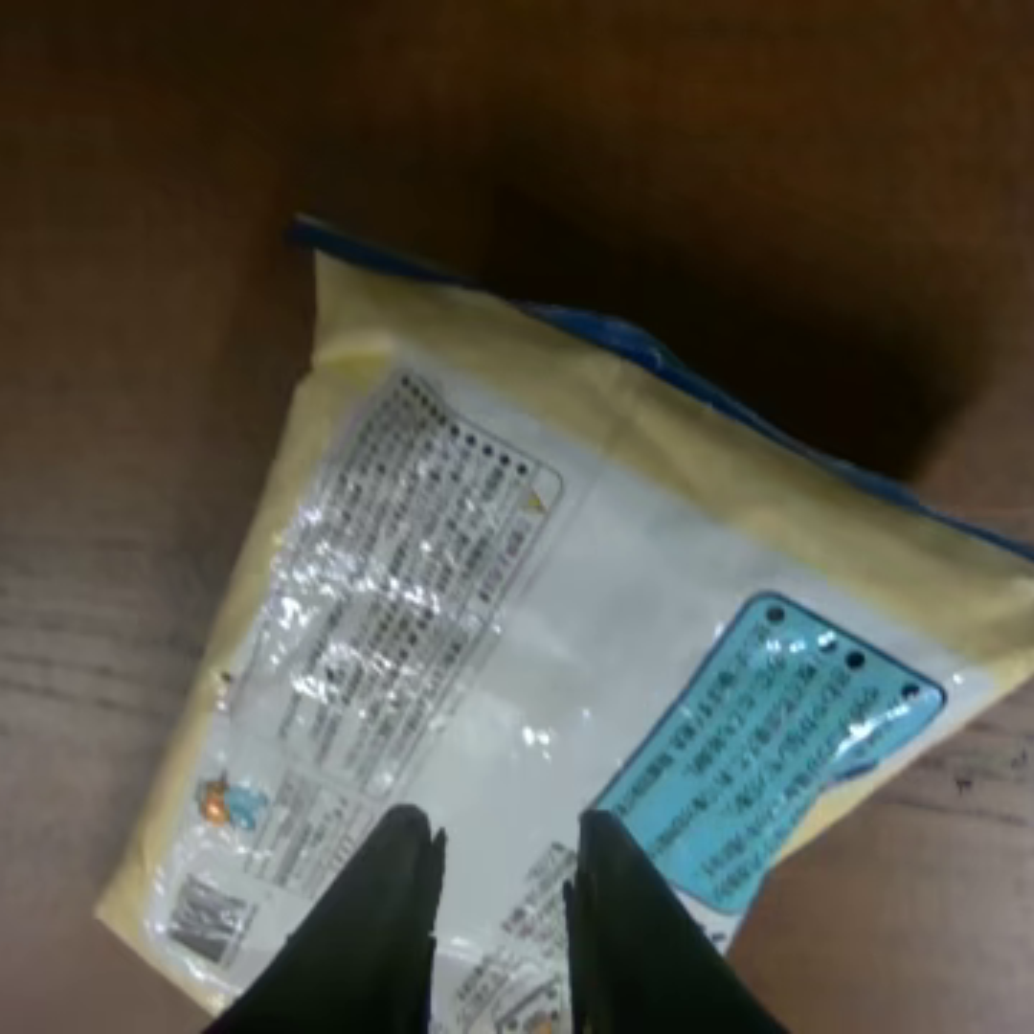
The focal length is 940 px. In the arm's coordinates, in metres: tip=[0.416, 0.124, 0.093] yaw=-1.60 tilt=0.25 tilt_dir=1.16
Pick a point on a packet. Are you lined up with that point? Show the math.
Packet: at (584, 604)
Going straight down, the gripper lands at: (581, 626)
Gap right in the image ~ 0.001 m
Gap up in the image ~ 0.004 m
Image right, in the arm's axes = (cos(yaw), sin(yaw)) = (cos(-1.60), sin(-1.60)) = (-0.029, -1.000)
Image up, in the arm's axes = (-sin(yaw), cos(yaw)) = (1.000, -0.029)
Move = gap right * image right + gap up * image up = 0.001 * (-0.029, -1.000) + 0.004 * (1.000, -0.029) = (0.004, -0.001) m
Target = tip + move = (0.416, 0.124) + (0.004, -0.001) = (0.420, 0.123) m
Length of the move = sqrt(0.004**2 + (-0.001)**2) = 0.004 m
Lined up (within 0.02 m)? 0.004 < 0.02, so yes
